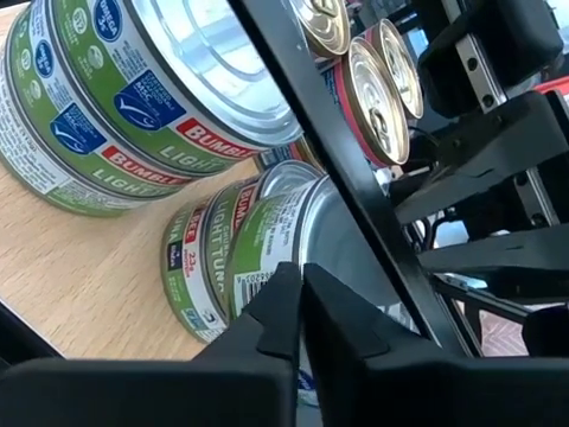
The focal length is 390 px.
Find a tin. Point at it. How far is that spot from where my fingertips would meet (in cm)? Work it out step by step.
Where the fingertips would meet: at (297, 285), depth ≈ 11.0 cm
Tin: at (365, 93), depth ≈ 24.2 cm
Forward = object depth - fingertip depth = 24.2 - 11.0 = 13.2 cm
Right of the fingertips ≈ 5.5 cm
Down from the fingertips ≈ -9.8 cm
Total distance = √(forward² + right² + down²) = √(13.2² + 5.5² + (-9.8)²) = 17.3 cm
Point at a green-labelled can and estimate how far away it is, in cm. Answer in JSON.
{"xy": [62, 116], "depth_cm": 11.5}
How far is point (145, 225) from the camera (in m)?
0.19
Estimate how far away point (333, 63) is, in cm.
22.6
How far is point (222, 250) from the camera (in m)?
0.16
